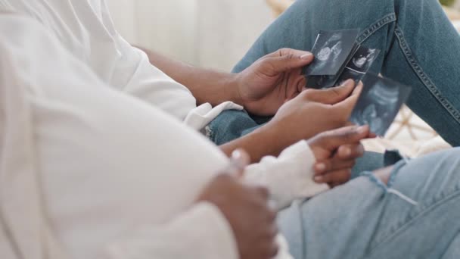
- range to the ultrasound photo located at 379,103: 1.27 m.
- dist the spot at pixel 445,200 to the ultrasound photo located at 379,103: 0.20 m.
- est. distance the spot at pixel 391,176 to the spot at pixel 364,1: 0.49 m.
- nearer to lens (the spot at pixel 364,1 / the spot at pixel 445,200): The spot at pixel 445,200.
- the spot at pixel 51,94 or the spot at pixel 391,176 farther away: The spot at pixel 391,176.
